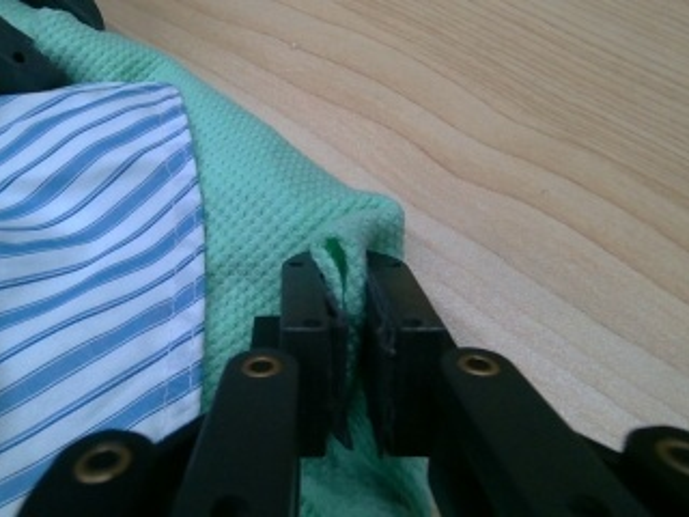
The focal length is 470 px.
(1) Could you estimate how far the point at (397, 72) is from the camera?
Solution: 150 mm
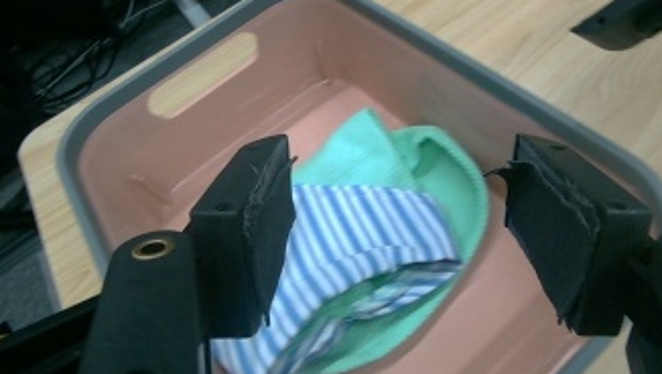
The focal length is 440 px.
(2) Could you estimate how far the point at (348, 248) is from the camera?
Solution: 246 mm
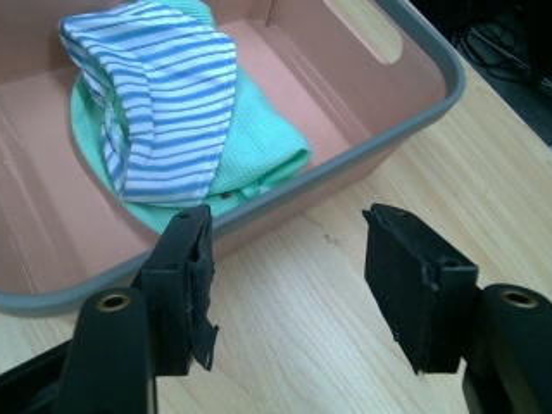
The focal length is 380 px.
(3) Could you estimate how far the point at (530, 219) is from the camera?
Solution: 309 mm
